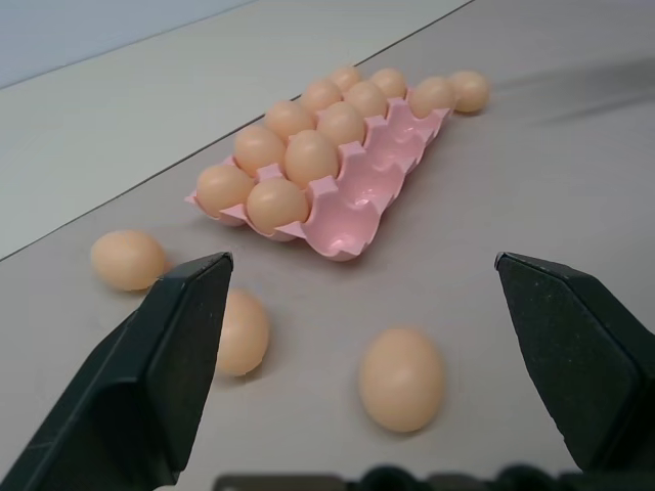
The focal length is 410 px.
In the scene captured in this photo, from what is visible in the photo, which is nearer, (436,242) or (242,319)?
(242,319)

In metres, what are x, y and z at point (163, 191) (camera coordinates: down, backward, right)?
(-0.047, -0.334, -0.137)

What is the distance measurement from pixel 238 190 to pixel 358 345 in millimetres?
130

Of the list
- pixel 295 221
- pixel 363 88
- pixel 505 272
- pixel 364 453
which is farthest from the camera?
pixel 363 88

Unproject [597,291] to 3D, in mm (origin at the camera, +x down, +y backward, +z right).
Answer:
(8, -75, 51)

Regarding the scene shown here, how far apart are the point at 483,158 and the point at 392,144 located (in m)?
0.08

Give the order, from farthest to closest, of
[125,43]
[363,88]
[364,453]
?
[125,43], [363,88], [364,453]

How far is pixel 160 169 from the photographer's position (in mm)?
359

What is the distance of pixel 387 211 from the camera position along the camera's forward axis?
0.30 meters

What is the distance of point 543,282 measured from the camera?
0.08 m

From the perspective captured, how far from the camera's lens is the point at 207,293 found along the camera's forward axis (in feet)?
0.28

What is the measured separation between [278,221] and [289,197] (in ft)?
0.06

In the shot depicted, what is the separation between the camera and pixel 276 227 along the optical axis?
25.1cm

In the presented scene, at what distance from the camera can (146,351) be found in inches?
2.45

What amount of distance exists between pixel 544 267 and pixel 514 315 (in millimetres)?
17

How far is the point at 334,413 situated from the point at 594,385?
14.1 centimetres

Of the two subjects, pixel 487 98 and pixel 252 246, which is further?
pixel 487 98

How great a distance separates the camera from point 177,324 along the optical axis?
6.8 cm

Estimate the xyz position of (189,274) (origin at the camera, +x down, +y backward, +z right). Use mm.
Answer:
(5, -80, -27)

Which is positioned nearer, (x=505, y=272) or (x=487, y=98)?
(x=505, y=272)

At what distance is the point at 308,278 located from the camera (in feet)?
0.83

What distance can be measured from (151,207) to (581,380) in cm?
31.5

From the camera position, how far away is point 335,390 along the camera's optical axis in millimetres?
199
